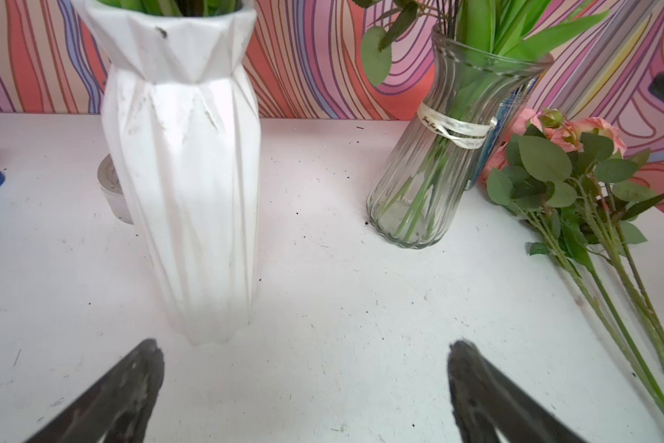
lateral correction for the white vase: left
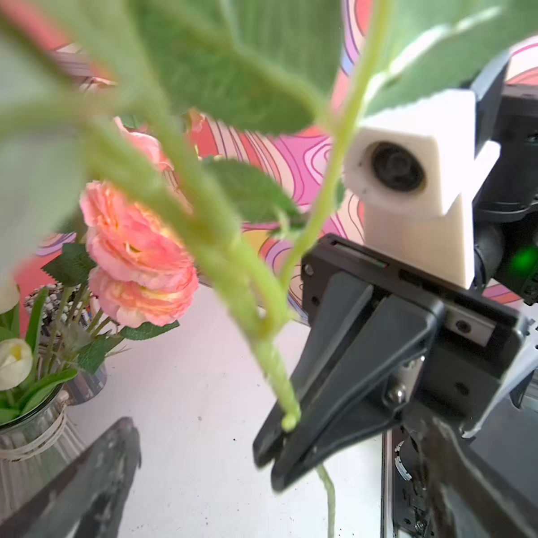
lateral correction for the hot-pink rose at (x=133, y=305): left
